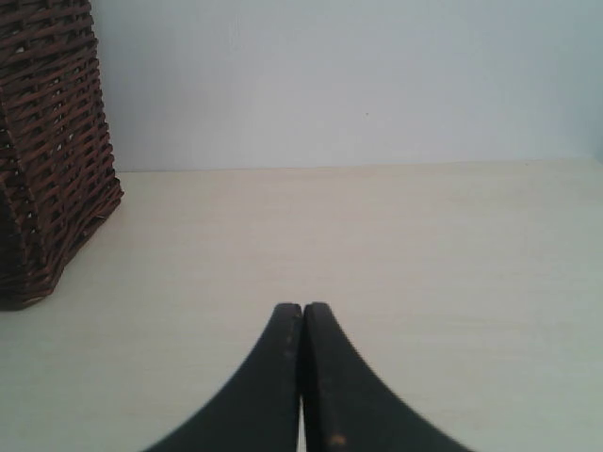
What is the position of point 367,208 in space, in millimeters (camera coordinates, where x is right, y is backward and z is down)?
(83, -564, 1)

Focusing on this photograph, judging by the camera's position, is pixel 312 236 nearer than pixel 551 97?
Yes

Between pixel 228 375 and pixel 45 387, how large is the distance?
133 millimetres

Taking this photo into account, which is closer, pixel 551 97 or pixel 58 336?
pixel 58 336

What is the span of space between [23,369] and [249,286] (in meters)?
0.189

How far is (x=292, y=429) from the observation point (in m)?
0.067

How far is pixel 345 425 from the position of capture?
0.219 feet

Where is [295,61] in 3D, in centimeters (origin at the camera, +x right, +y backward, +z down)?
(-0.6, -59.8, -18.8)

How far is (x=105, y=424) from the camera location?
0.314m

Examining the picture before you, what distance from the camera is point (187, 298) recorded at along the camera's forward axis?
425mm

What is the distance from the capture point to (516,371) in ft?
1.137

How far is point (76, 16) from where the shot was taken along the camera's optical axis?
0.461 meters

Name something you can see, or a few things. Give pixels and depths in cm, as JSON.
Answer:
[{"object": "table", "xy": [396, 245], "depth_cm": 49.4}]

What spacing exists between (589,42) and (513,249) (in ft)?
1.031

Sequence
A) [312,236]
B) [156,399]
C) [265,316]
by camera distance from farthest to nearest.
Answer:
[312,236] → [265,316] → [156,399]

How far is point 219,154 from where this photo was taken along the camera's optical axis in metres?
0.663

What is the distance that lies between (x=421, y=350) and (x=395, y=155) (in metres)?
0.361

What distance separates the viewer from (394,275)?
17.63 inches
